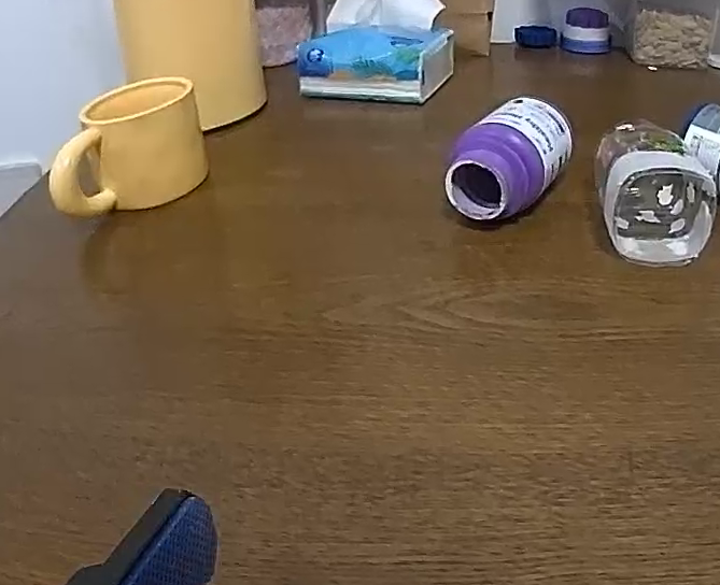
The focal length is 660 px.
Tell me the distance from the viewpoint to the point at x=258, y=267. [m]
0.407 m.
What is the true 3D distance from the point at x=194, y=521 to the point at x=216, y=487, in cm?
Close to 17.7 cm.
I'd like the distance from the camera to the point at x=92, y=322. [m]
About 0.380 m.
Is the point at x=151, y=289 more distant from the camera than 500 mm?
No
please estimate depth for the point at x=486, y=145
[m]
About 0.390 m.
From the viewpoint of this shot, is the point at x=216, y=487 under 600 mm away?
Yes
